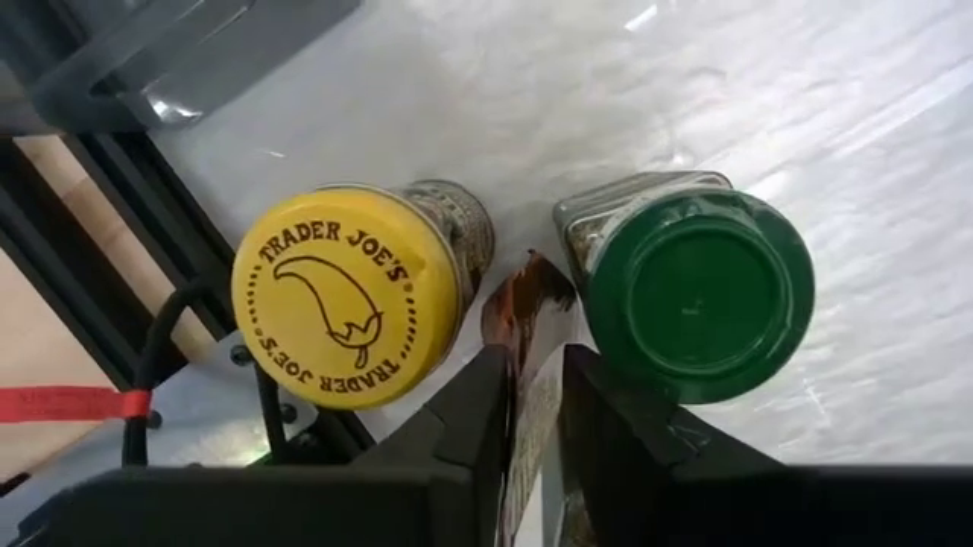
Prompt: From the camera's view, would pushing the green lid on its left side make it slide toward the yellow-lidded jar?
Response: No.

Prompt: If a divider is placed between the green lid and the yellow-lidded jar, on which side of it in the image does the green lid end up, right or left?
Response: Right.

